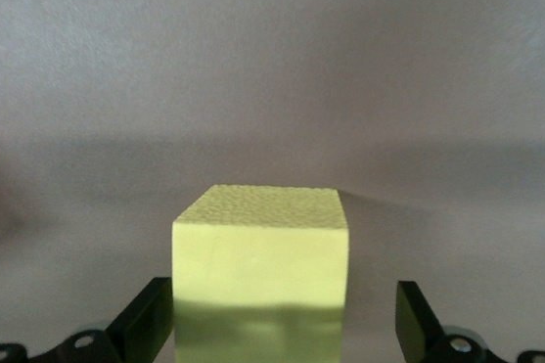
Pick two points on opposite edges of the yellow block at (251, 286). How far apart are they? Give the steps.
Physical size ≈ 5.8 cm
Opposite edges: (173, 286), (344, 286)
Size in pixels = 344 − 173 = 171 px
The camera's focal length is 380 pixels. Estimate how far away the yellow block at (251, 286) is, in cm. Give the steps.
Distance from the camera = focal length × physical size ÷ size in pixels = 380 × 5.8 ÷ 171 = 12.9 cm
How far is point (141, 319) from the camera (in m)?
0.122
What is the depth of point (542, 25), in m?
0.169
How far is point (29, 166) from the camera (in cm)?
18.2
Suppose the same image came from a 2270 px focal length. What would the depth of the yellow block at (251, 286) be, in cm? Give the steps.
Distance from the camera = focal length × physical size ÷ size in pixels = 2270 × 5.8 ÷ 171 = 77.0 cm
